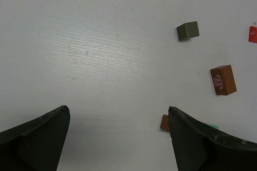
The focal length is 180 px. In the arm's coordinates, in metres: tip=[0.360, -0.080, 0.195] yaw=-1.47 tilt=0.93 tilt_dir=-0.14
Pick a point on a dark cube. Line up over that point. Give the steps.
Dark cube: pixel (188, 31)
Spot straight below the gripper: (91, 100)
Error right in the image ~ 0.176 m
Error up in the image ~ 0.134 m
Image right, in the arm's axes = (cos(yaw), sin(yaw)) = (cos(-1.47), sin(-1.47)) = (0.101, -0.995)
Image up, in the arm's axes = (-sin(yaw), cos(yaw)) = (0.995, 0.101)
Move = error right * image right + error up * image up = 0.176 * (0.101, -0.995) + 0.134 * (0.995, 0.101) = (0.151, -0.162) m
Target = tip + move = (0.360, -0.080) + (0.151, -0.162) = (0.511, -0.242) m
Length of the move = sqrt(0.151**2 + (-0.162)**2) = 0.221 m
Lined up before moving (within 0.02 m)? 0.221 >= 0.02, so no
